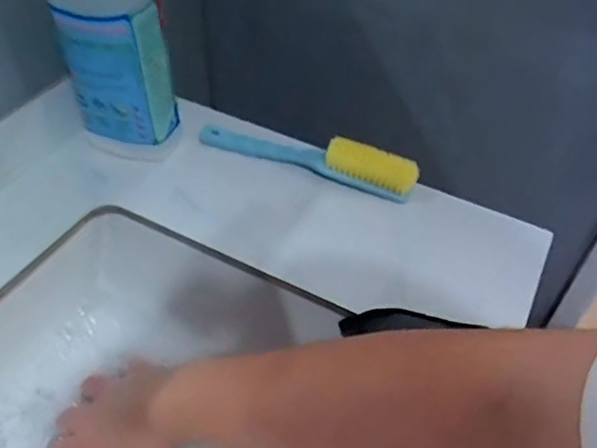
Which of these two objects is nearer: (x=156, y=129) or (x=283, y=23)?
(x=156, y=129)

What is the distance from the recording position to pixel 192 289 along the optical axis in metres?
0.526

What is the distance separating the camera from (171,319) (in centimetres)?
53.4

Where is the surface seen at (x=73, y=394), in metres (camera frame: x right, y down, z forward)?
(-0.201, 0.152, 0.505)

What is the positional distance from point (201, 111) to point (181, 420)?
0.362m

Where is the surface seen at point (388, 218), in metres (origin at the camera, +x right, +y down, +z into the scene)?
(0.086, -0.005, 0.537)

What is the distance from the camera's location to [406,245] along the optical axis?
1.719 ft

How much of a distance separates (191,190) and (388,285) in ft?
0.697

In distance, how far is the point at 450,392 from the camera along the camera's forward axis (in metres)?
0.301

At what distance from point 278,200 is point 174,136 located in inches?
5.56

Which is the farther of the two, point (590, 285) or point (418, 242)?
point (590, 285)

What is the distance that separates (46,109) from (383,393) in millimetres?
420

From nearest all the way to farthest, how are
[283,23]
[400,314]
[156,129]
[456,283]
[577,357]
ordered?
[577,357]
[400,314]
[456,283]
[156,129]
[283,23]

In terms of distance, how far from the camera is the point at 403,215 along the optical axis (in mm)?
538

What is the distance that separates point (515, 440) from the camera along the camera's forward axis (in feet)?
0.943

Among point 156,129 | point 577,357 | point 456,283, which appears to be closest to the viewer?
point 577,357

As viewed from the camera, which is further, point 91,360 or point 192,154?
point 192,154

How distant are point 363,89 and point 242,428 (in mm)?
459

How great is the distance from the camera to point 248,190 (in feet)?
1.804

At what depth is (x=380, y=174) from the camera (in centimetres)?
54.6

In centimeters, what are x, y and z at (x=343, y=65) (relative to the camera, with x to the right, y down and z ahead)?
(5.5, -19.2, 68.4)

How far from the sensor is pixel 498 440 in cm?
29.1

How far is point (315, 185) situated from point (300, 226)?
53mm
